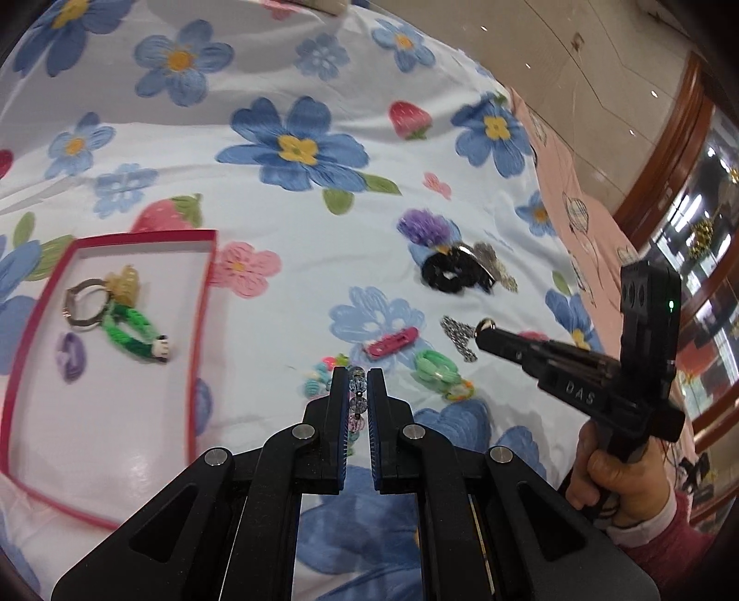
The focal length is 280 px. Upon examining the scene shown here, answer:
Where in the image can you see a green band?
(131,331)

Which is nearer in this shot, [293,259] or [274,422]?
[274,422]

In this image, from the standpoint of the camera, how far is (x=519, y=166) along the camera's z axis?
0.590 m

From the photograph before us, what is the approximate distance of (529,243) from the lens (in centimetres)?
56.3

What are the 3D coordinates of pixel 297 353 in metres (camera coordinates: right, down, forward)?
(-0.051, 0.043, 0.242)

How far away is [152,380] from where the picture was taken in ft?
0.601

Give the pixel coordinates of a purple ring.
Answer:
(71, 356)

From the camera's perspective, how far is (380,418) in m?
0.086

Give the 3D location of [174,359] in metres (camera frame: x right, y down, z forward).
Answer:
(-0.153, 0.046, 0.202)

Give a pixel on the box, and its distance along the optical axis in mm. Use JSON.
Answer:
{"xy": [201, 296], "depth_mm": 221}

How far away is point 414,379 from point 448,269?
17.6cm

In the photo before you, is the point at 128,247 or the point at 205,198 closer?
the point at 128,247

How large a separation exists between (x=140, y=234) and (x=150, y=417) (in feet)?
0.666

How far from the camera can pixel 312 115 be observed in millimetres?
468

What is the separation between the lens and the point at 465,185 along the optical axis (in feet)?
1.995

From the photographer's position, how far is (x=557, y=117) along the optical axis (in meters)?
0.876

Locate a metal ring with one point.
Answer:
[83,303]

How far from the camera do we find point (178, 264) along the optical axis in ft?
0.865

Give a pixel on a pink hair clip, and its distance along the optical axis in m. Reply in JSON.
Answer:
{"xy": [393, 343], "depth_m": 0.276}

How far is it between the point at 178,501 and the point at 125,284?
24.9 centimetres

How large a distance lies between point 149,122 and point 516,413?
675 mm
